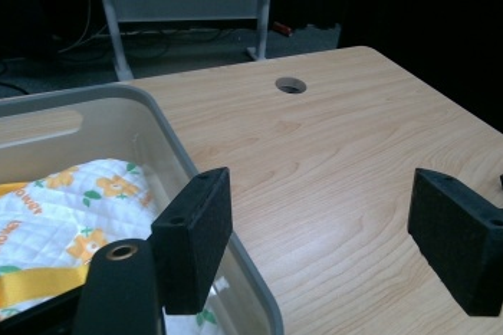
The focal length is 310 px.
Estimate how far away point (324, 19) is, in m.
2.404
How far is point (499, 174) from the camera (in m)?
0.414
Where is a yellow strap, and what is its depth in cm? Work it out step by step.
Pixel: (35, 283)
Opposite edges: (35, 269), (40, 296)
Apparent size = sqrt((40 - 35)^2 + (296 - 269)^2) = 27 px
True size: about 1.7 cm
Distance from the camera = focal length * true size / apparent size = 310 * 1.7 / 27 = 19.5 cm
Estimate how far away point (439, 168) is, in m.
0.401
